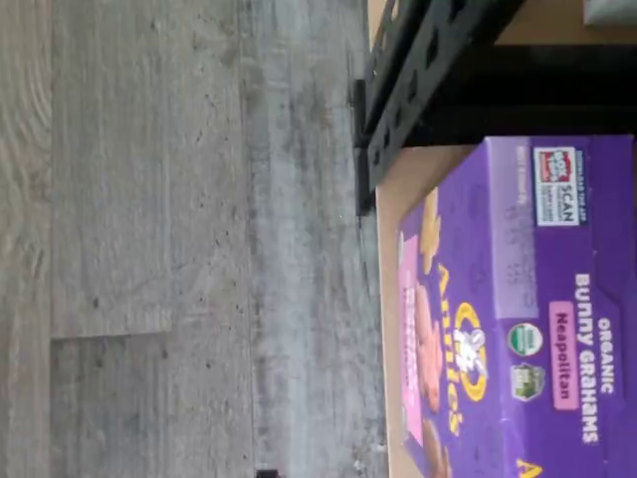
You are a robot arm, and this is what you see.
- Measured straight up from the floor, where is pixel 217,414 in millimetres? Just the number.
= 0
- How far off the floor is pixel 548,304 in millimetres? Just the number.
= 275
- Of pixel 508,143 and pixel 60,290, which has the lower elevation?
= pixel 60,290
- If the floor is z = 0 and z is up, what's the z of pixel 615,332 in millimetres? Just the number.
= 276
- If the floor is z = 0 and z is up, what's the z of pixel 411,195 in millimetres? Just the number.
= 78
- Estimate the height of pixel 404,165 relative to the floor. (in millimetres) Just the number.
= 76
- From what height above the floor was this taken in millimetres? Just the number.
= 452
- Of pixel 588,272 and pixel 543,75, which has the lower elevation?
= pixel 543,75
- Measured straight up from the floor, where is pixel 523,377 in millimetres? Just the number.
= 274
